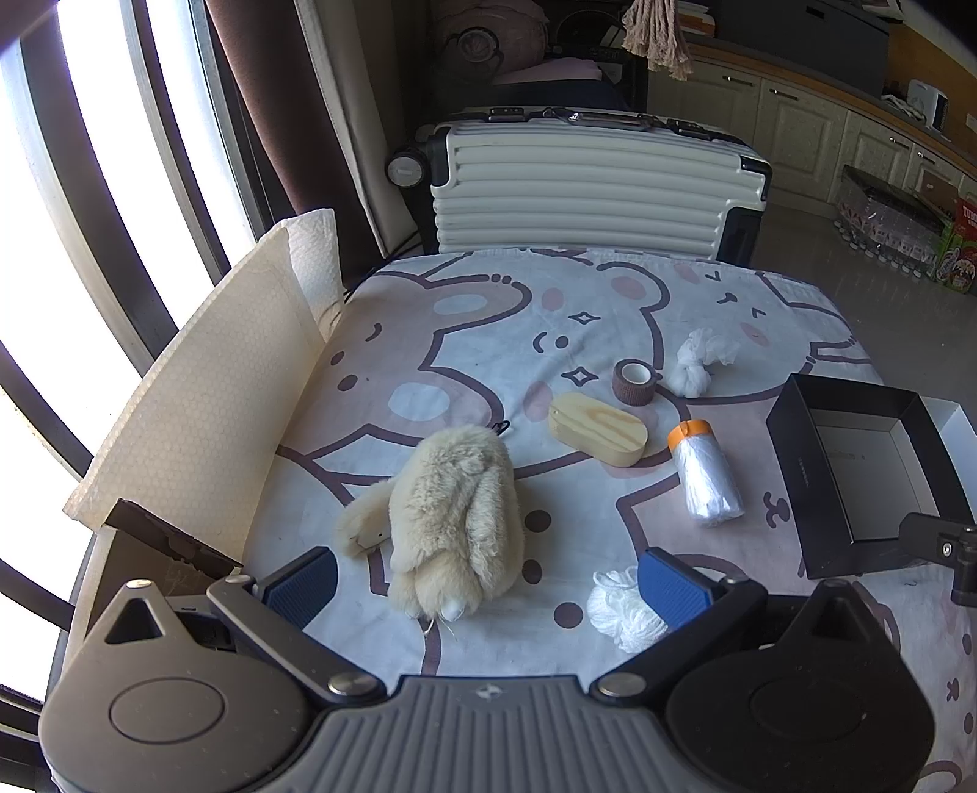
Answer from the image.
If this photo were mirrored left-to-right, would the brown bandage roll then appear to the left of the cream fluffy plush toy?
yes
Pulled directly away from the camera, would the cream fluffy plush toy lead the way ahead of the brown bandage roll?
no
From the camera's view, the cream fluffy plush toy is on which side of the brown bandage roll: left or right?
left
